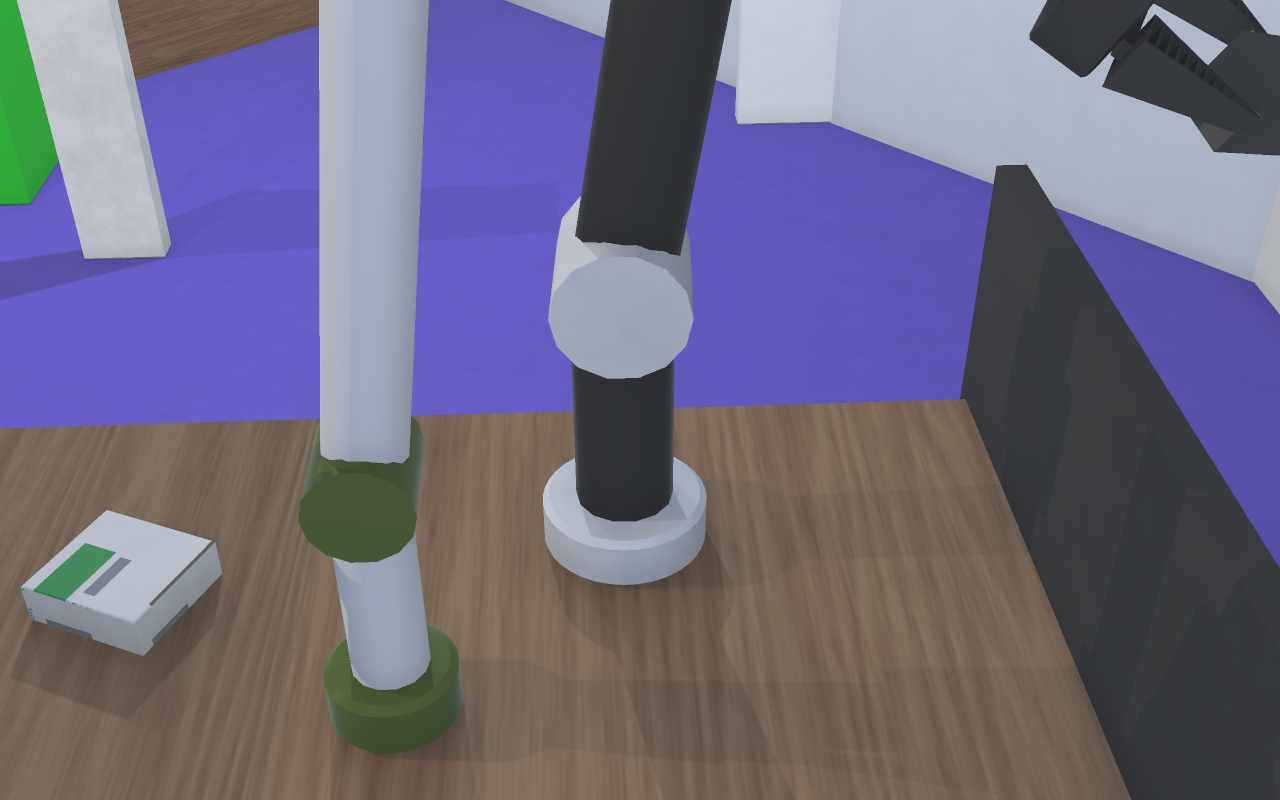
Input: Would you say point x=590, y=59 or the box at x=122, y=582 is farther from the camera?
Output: point x=590, y=59
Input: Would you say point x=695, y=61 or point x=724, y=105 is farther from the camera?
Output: point x=724, y=105
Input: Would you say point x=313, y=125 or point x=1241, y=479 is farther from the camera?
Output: point x=313, y=125
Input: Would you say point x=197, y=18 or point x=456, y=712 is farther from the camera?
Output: point x=197, y=18
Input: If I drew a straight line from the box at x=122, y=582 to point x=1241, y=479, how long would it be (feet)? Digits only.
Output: 5.7
